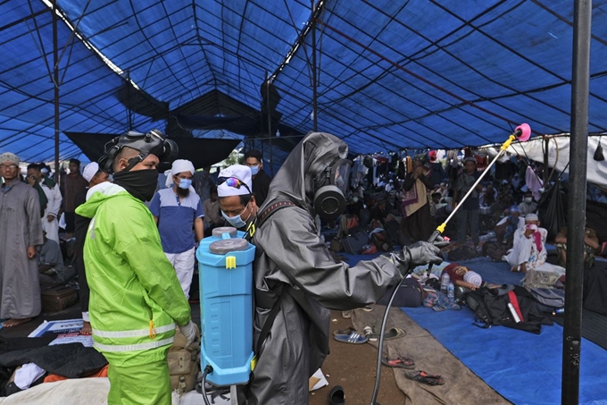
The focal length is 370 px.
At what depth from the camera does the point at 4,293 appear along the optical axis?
169 inches

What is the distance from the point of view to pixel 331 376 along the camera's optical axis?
11.2ft

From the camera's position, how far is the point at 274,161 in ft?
60.1

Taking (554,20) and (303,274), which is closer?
(303,274)

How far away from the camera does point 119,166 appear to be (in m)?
2.02

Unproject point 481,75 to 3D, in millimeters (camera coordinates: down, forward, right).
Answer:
(-2008, 5887, 2821)

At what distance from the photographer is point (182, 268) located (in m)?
4.27

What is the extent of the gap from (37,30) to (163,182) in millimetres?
3363

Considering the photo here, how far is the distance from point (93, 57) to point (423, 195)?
8.27 metres

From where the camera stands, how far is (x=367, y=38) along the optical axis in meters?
6.47

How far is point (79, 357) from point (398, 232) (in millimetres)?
7032

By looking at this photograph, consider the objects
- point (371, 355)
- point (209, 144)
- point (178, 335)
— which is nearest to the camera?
point (178, 335)

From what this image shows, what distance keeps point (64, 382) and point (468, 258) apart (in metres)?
7.26

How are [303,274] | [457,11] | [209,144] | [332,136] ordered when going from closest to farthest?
[303,274]
[332,136]
[457,11]
[209,144]

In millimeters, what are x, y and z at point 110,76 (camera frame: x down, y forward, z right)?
(-3445, 10172, -5289)

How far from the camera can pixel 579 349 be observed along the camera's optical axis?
1322 millimetres

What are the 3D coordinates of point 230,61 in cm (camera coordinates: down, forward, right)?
(-492, 1298, -254)

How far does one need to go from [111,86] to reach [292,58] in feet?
17.9

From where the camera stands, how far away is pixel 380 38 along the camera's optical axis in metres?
6.26

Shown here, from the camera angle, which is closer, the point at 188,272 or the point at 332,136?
the point at 332,136

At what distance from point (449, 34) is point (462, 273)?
3.47m

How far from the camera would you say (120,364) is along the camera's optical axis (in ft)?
5.80

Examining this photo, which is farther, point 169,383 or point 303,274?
point 169,383
